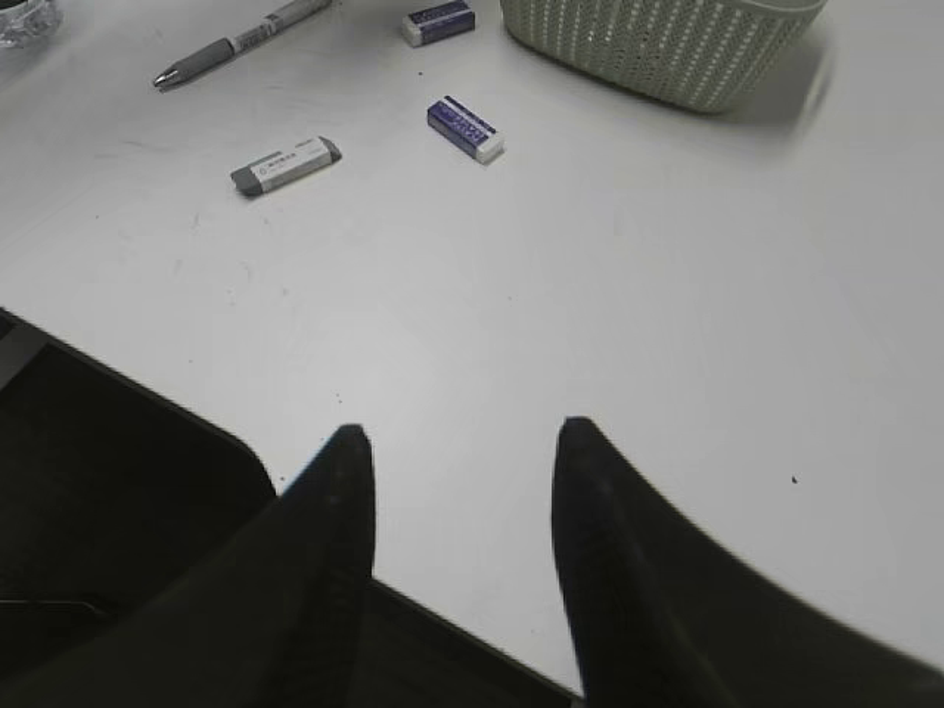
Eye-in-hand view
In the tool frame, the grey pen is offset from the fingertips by 13.9 cm left, 4.5 cm up and 40.3 cm forward.
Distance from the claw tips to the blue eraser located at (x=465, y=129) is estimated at 35.0 cm.
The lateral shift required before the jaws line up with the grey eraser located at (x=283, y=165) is 9.9 cm left.
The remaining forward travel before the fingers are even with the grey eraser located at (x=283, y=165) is 31.8 cm.
